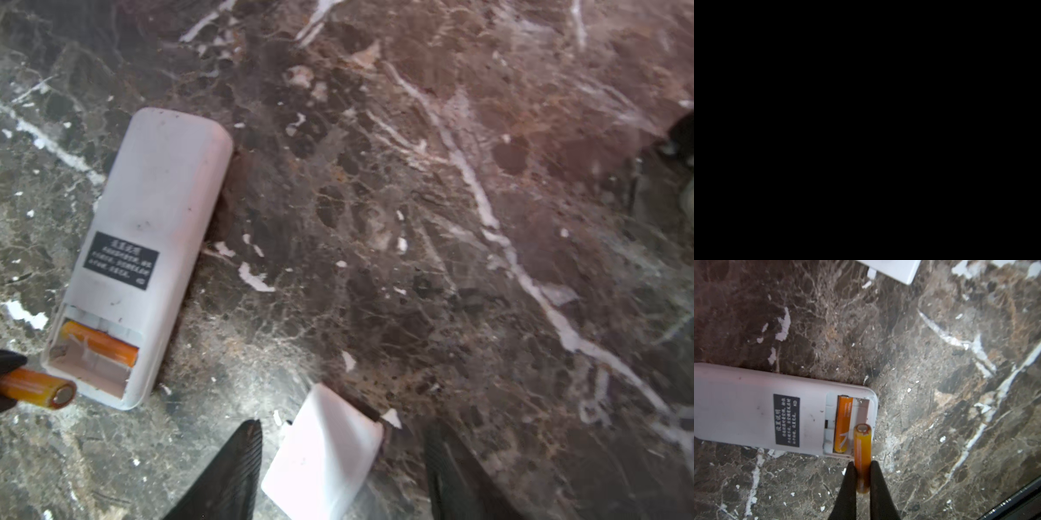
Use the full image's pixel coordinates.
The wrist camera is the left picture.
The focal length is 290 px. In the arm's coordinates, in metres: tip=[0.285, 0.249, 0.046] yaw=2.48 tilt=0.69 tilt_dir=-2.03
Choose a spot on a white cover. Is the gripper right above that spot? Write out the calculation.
White cover: at (323, 464)
Spot straight below the gripper: (348, 413)
Offset right in the image ≈ -0.012 m
Offset up in the image ≈ -0.019 m
Image right, in the arm's axes = (cos(yaw), sin(yaw)) = (cos(2.48), sin(2.48)) = (-0.789, 0.614)
Image up, in the arm's axes = (-sin(yaw), cos(yaw)) = (-0.614, -0.789)
Move = offset right · image right + offset up · image up = -0.012 · (-0.789, 0.614) + (-0.019) · (-0.614, -0.789) = (0.021, 0.008) m
New position = tip + move = (0.285, 0.249) + (0.021, 0.008) = (0.306, 0.257) m
Distance to move = √(0.021² + 0.008²) = 0.022 m
Lined up (within 0.02 m)? 0.022 ≥ 0.02, so no
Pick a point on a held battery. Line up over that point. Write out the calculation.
Held battery: at (34, 387)
Spot straight below the gripper: (348, 413)
Offset right in the image ≈ -0.117 m
Offset up in the image ≈ 0.013 m
Image right, in the arm's axes = (cos(yaw), sin(yaw)) = (cos(2.48), sin(2.48)) = (-0.789, 0.614)
Image up, in the arm's axes = (-sin(yaw), cos(yaw)) = (-0.614, -0.789)
Move = offset right · image right + offset up · image up = -0.117 · (-0.789, 0.614) + 0.013 · (-0.614, -0.789) = (0.084, -0.082) m
New position = tip + move = (0.285, 0.249) + (0.084, -0.082) = (0.369, 0.167) m
Distance to move = √(0.084² + (-0.082)²) = 0.117 m
Lined up to begin with (within 0.02 m)? 0.117 ≥ 0.02, so no
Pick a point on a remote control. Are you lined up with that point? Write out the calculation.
Remote control: at (161, 188)
Spot straight below the gripper: (348, 413)
Offset right in the image ≈ -0.087 m
Offset up in the image ≈ 0.095 m
Image right, in the arm's axes = (cos(yaw), sin(yaw)) = (cos(2.48), sin(2.48)) = (-0.789, 0.614)
Image up, in the arm's axes = (-sin(yaw), cos(yaw)) = (-0.614, -0.789)
Move = offset right · image right + offset up · image up = -0.087 · (-0.789, 0.614) + 0.095 · (-0.614, -0.789) = (0.010, -0.128) m
New position = tip + move = (0.285, 0.249) + (0.010, -0.128) = (0.295, 0.121) m
Distance to move = √(0.010² + (-0.128)²) = 0.128 m
Lined up (within 0.02 m)? 0.128 ≥ 0.02, so no
